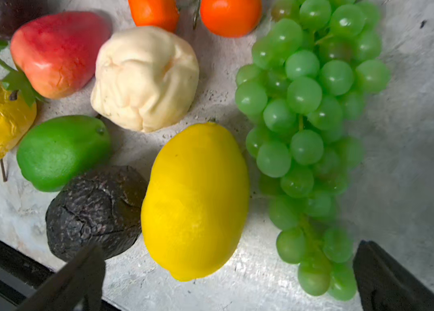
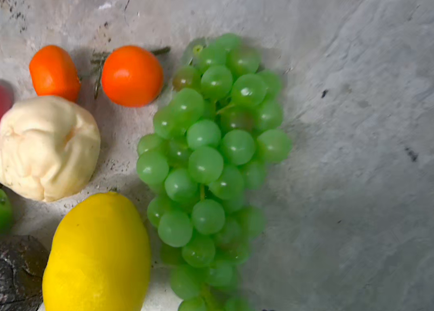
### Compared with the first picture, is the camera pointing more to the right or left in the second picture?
right

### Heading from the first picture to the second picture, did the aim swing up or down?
up

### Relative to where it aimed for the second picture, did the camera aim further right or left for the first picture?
left

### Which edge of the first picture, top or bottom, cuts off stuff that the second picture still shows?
top

